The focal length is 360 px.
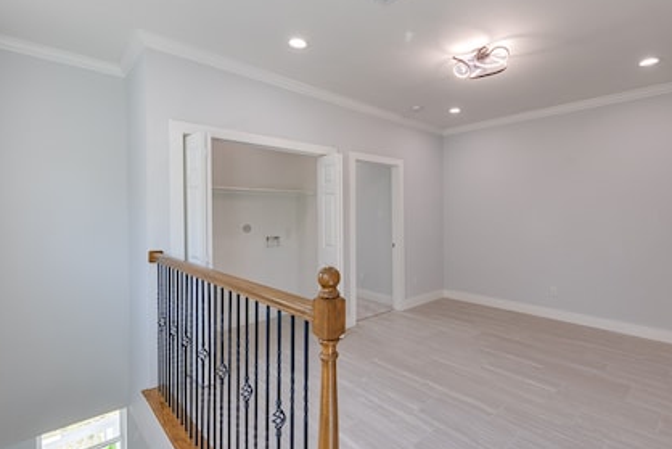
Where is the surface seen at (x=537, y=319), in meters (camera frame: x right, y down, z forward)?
(2.61, 1.22, 4.49)

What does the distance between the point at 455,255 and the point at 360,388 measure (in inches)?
128

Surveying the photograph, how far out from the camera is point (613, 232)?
4.01m

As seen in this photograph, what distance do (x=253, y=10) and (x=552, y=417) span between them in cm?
339

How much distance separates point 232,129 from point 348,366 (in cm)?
238

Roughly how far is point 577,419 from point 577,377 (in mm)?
705

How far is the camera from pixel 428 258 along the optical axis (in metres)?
5.41

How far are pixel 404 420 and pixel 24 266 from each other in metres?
3.14

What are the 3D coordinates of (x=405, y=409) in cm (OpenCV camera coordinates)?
(51, 130, 252)

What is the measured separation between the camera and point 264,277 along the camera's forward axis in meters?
4.91

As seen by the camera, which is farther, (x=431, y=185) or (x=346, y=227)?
(x=431, y=185)

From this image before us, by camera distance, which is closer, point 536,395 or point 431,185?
point 536,395

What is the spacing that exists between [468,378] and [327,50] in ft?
9.76

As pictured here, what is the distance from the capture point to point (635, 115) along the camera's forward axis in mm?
3822

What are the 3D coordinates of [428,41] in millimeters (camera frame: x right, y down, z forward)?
(747, -1456, 2778)

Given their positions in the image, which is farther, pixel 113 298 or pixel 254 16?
pixel 113 298

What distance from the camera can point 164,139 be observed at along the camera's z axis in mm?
2905

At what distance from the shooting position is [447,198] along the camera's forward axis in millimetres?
5594

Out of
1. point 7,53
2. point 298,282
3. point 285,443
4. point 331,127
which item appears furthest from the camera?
point 298,282

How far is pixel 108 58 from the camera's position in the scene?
125 inches

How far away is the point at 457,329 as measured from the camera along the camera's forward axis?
4.16m

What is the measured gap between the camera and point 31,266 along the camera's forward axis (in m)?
3.00

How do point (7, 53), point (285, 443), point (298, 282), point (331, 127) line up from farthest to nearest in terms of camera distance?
point (298, 282) > point (331, 127) > point (7, 53) > point (285, 443)
